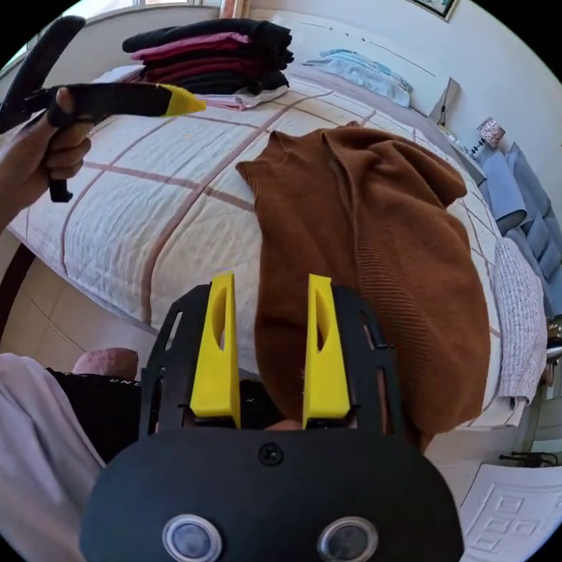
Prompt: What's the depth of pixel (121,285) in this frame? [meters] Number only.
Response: 0.197

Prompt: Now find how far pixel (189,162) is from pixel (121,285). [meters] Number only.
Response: 0.189

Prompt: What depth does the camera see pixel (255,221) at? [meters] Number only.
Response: 0.221

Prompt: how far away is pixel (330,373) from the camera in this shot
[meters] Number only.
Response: 0.067

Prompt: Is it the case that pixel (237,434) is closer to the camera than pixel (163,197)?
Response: Yes

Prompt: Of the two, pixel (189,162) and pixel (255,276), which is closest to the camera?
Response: pixel (255,276)

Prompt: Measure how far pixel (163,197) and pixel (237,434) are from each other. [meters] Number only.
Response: 0.260

